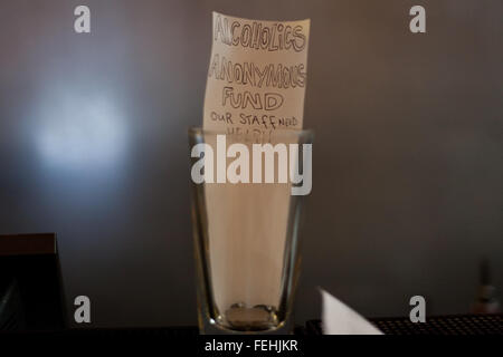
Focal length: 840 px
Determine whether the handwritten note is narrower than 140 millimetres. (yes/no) yes
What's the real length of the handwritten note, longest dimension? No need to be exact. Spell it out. two hundred twenty-nine millimetres
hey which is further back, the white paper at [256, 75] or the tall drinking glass the white paper
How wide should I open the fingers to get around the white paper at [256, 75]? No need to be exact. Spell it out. eighty-one millimetres
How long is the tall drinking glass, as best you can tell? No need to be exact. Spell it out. one hundred thirty-five millimetres
